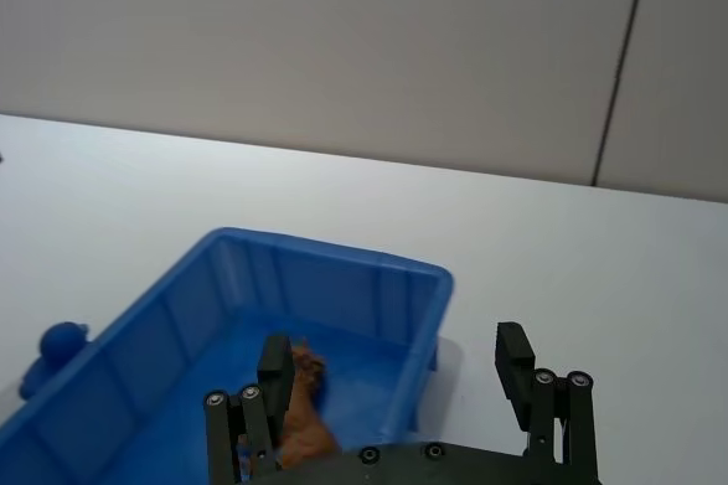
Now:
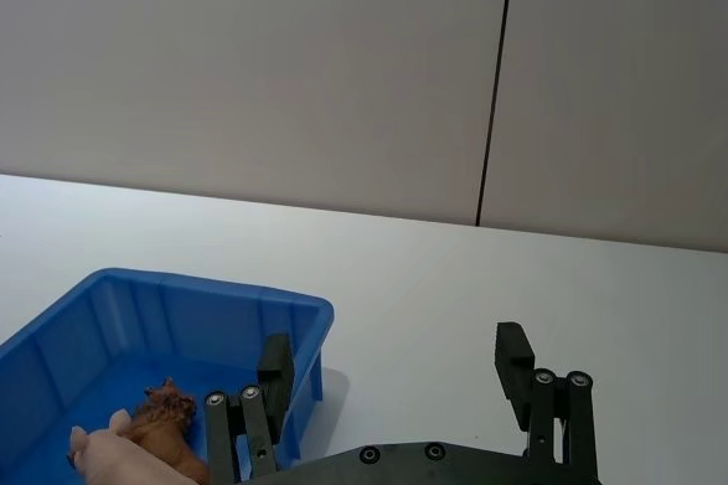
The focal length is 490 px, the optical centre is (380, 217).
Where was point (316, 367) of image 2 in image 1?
[434, 336]
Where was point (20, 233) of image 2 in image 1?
[139, 186]
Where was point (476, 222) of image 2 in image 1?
[593, 182]
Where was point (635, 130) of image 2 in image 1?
out of view
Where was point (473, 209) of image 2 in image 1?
[590, 167]
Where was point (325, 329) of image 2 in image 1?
[447, 300]
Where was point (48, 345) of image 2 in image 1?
[175, 302]
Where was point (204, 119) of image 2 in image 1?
[305, 72]
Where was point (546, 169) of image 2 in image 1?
[685, 124]
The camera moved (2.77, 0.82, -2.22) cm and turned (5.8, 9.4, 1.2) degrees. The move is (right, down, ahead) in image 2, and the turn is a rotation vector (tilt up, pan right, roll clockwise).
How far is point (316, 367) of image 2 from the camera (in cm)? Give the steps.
In image 1: (434, 336)
Lens distortion: small
Corrected for the turn = (434, 336) rotated by (-5.8, -9.4, -1.2) degrees = (357, 389)
Shift in x = 357 - 316 = 41 px
Pixels from centre = 357 - 380 = -23 px
Depth = (focal length * move right - pixels from centre * move ahead) / shift = (490 * 2.77 - (-23) * (-2.22)) / 41 = (1357.3 - 51.06) / 41 = 1306.24 / 41 = 31.9 cm
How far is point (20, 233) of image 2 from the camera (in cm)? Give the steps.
In image 1: (139, 186)
Lens distortion: small
Corrected for the turn = (139, 186) rotated by (-5.8, -9.4, -1.2) degrees = (29, 242)
Shift in x = 29 - 20 = 9 px, too small to triangulate
Depth by eye: about 52.7 cm
